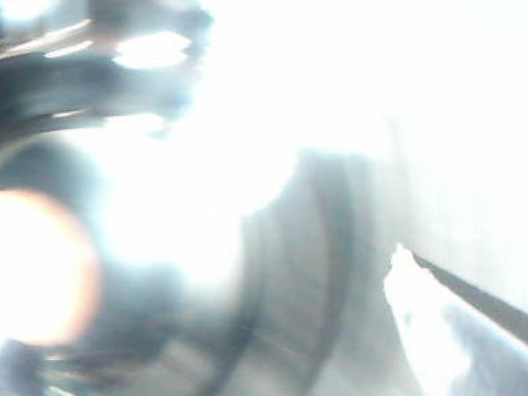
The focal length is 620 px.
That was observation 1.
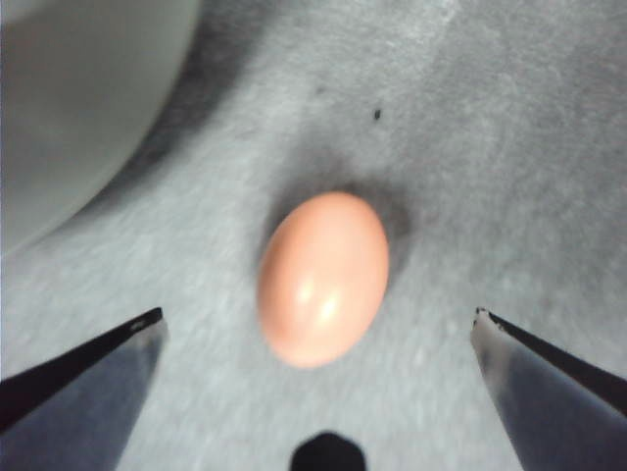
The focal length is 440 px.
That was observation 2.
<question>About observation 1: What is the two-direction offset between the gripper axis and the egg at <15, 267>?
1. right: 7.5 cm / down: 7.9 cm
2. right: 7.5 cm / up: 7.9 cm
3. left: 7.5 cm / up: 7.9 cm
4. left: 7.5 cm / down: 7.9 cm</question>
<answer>4</answer>
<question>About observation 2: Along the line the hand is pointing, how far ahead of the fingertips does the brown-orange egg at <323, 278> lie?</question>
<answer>0.9 cm</answer>
